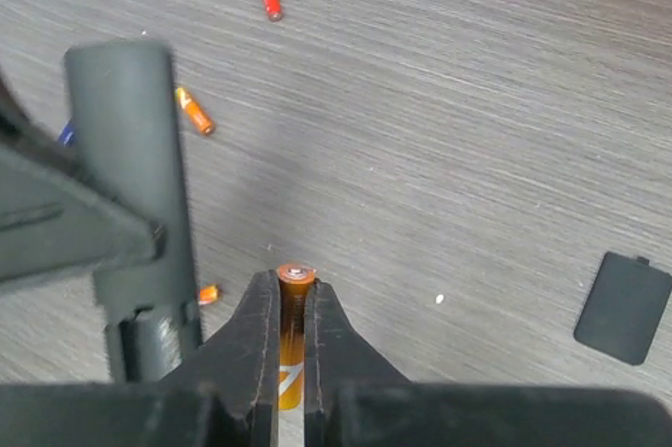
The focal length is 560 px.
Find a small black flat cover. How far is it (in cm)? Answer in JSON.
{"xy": [622, 304], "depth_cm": 31.3}
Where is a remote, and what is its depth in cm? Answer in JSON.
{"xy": [134, 158], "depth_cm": 19.1}
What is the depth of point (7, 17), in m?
0.471
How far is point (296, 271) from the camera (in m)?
0.146
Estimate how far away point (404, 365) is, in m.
0.332
